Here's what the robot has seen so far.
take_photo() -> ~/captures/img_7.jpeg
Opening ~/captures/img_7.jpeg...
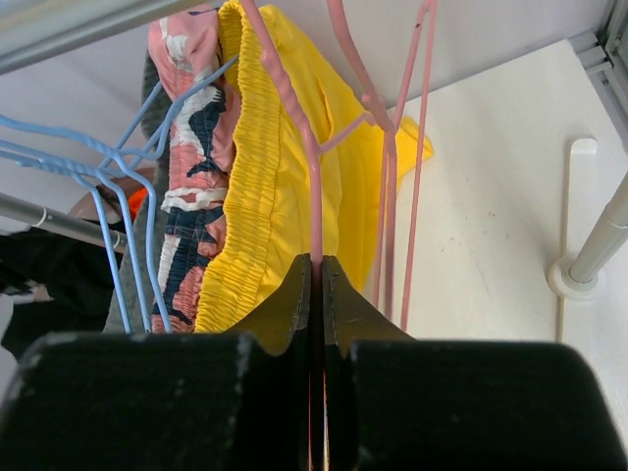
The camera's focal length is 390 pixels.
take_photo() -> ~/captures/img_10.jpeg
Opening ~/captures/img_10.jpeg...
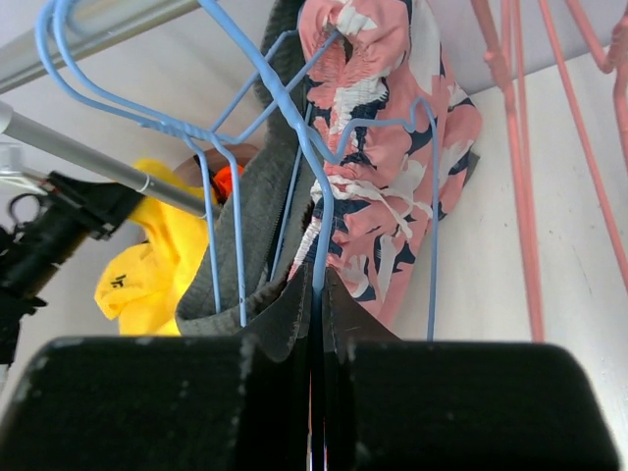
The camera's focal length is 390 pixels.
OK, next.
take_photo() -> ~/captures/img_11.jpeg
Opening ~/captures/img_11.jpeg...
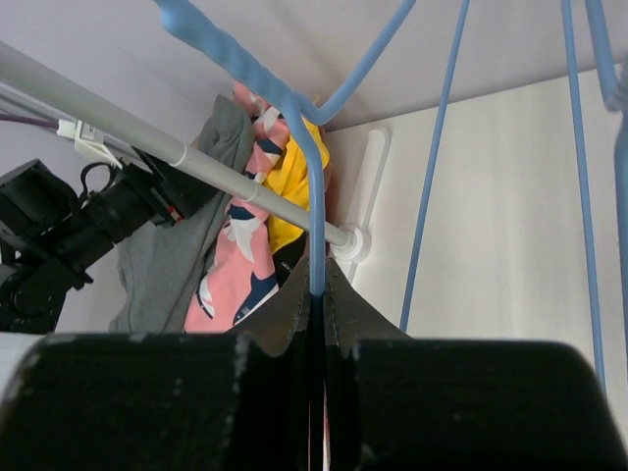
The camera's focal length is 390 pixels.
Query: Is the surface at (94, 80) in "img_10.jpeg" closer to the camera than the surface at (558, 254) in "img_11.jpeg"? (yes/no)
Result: No
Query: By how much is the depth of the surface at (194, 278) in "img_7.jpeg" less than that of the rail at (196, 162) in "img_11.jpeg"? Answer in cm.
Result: 4.0 cm
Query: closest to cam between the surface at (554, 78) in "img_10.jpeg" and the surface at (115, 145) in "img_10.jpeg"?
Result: The surface at (554, 78) in "img_10.jpeg"
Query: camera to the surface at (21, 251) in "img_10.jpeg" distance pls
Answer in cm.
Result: 42.3 cm
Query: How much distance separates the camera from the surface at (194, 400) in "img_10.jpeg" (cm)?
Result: 3.3 cm
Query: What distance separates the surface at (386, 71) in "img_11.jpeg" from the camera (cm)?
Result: 52.5 cm
